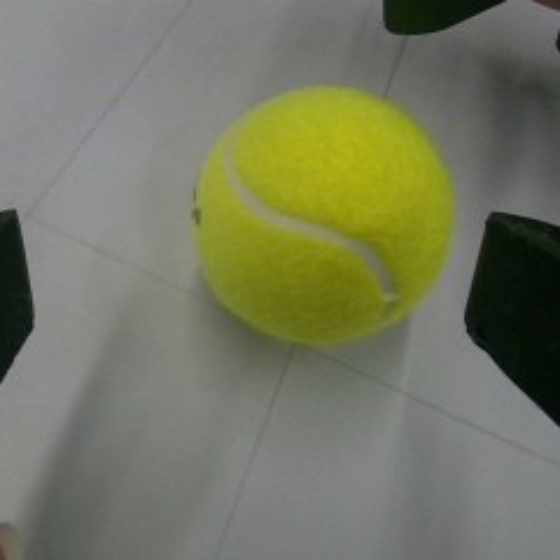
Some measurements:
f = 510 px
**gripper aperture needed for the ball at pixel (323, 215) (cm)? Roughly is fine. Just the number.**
6

